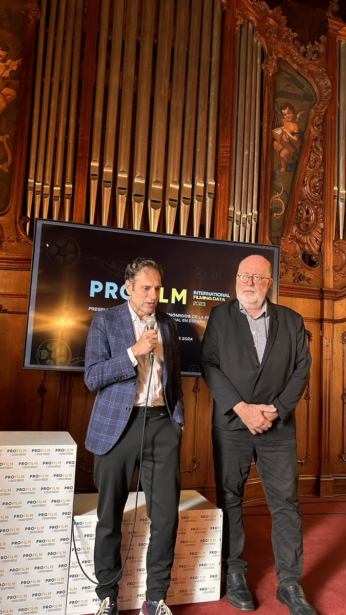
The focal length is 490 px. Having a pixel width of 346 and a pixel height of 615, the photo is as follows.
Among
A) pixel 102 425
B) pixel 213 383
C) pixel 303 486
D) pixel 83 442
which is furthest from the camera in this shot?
pixel 303 486

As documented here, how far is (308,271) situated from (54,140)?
2.57 metres

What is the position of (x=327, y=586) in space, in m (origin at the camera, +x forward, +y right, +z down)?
(2.56, 0.81, 1.47)

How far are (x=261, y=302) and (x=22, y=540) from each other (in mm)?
1572

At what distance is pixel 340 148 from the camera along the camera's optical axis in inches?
190

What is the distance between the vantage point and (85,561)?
2.25m

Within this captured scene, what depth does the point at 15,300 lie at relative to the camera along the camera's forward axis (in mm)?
3764

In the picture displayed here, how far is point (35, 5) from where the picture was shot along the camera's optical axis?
3.89 m

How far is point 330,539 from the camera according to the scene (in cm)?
331

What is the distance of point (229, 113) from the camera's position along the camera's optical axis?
14.1 feet

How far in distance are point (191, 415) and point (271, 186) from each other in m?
2.25

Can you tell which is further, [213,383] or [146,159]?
[146,159]

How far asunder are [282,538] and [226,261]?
7.21ft

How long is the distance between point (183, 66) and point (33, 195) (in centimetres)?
169

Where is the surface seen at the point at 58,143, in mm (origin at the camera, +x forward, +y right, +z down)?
(3797, -897, -1283)

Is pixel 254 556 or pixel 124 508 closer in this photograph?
pixel 124 508

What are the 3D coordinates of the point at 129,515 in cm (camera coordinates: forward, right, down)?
(235, -21, 101)

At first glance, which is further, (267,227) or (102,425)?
(267,227)

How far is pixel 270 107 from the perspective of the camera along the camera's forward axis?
455 centimetres

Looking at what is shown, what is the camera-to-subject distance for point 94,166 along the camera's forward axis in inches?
150

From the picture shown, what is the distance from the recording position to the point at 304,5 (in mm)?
5070

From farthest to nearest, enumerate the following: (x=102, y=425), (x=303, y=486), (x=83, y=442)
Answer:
(x=303, y=486) → (x=83, y=442) → (x=102, y=425)

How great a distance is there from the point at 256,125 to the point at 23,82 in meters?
2.02
